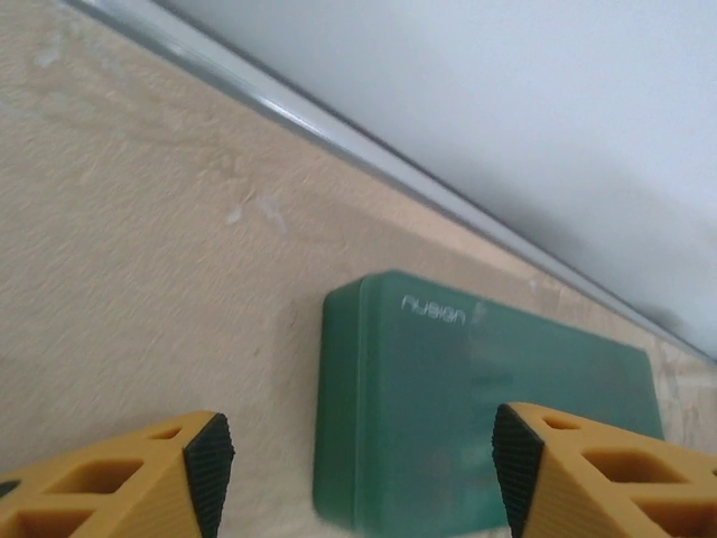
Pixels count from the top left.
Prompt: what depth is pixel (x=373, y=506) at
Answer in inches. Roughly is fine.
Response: 4 inches.

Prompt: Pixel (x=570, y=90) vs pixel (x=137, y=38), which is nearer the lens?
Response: Pixel (x=137, y=38).

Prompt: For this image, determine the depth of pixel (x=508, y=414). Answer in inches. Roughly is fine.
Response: 3 inches.

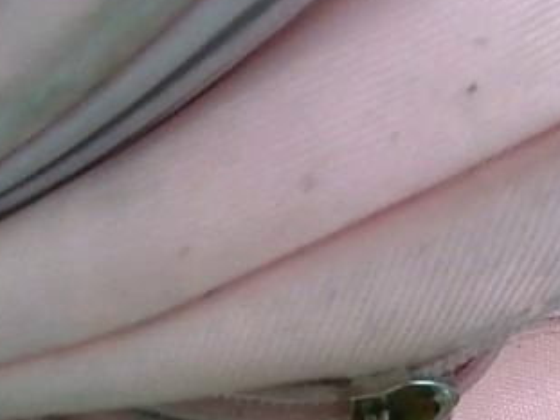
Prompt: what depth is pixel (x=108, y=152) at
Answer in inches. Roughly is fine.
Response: 4 inches.

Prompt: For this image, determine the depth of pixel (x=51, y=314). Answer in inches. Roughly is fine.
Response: 3 inches.

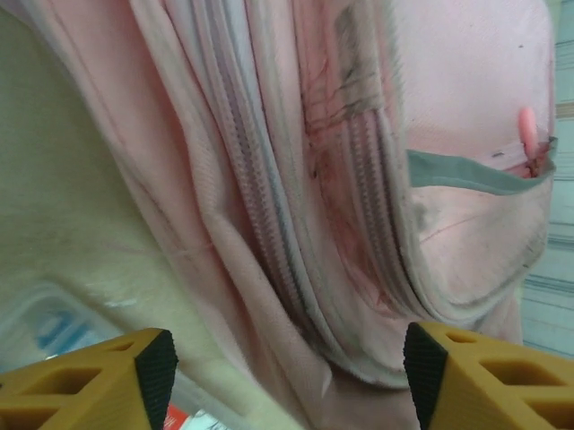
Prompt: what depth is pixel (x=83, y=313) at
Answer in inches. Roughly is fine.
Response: 5 inches.

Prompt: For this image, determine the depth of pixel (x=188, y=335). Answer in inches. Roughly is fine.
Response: 6 inches.

